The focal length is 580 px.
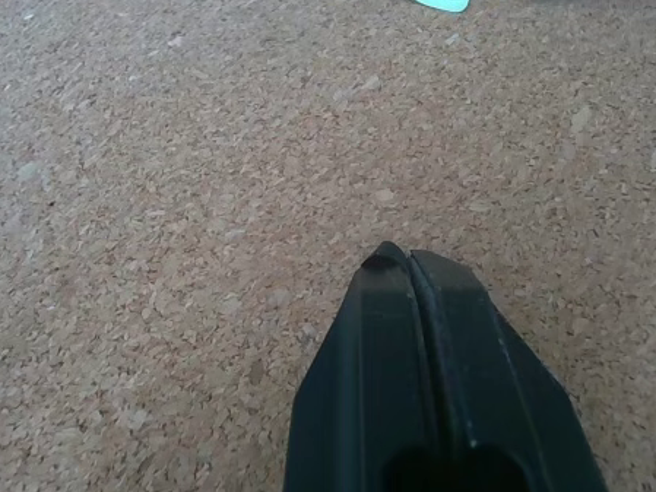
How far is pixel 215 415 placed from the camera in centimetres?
9.8

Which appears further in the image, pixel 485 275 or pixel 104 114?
pixel 104 114

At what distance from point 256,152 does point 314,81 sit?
0.026 meters

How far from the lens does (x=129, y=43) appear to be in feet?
0.540

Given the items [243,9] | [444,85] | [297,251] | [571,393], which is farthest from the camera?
[243,9]

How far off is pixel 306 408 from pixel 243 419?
0.085 feet

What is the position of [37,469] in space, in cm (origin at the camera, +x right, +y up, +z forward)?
(-4.7, -3.7, 9.8)

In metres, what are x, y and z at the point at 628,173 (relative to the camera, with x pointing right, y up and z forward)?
(0.060, 0.014, 0.111)

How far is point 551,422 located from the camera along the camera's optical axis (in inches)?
2.52

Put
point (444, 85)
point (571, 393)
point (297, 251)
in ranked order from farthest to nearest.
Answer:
point (444, 85)
point (297, 251)
point (571, 393)

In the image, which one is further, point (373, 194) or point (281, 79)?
point (281, 79)

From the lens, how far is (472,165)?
118 millimetres

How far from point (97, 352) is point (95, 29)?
10.8cm

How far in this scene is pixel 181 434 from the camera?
9.7 cm

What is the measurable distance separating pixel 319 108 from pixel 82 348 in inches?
2.84

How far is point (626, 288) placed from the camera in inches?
3.85

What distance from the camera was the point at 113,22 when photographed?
0.173m

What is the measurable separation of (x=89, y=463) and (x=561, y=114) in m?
0.113

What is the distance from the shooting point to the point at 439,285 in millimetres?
85

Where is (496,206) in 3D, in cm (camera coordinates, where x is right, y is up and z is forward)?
(3.3, 0.8, 11.2)

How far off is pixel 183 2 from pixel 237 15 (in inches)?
0.83

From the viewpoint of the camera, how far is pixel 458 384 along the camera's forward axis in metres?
0.066
